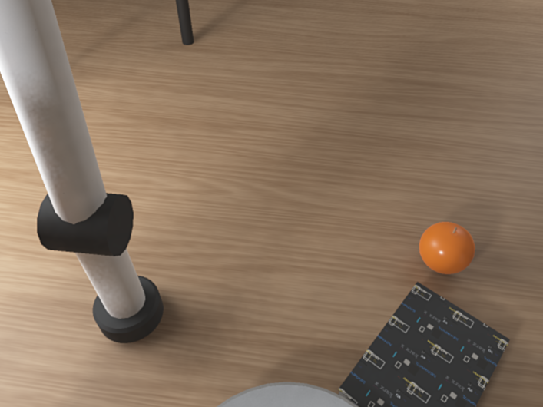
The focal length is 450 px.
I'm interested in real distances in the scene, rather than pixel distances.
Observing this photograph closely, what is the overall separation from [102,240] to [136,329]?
0.561 feet

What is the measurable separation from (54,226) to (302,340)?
31.8 centimetres

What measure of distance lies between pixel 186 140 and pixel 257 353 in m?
0.43

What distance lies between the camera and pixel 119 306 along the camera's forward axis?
0.53 m

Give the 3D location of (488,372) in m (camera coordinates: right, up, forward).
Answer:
(0.249, -0.193, 0.507)

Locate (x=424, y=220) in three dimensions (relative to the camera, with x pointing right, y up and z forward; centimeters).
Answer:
(24.0, -2.7, 69.4)

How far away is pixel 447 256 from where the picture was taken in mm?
584

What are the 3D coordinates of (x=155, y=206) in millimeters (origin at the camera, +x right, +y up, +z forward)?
(-184, -5, 715)

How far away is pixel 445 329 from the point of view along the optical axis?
54.2 centimetres

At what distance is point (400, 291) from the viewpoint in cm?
61.0

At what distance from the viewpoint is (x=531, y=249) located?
655 millimetres

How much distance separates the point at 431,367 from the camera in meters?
0.51

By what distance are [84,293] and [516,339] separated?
0.57 m

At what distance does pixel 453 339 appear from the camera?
0.53 metres

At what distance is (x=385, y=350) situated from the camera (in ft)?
1.72

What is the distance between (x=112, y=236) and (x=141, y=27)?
85.3 centimetres

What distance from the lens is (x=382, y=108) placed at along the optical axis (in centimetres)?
89.1
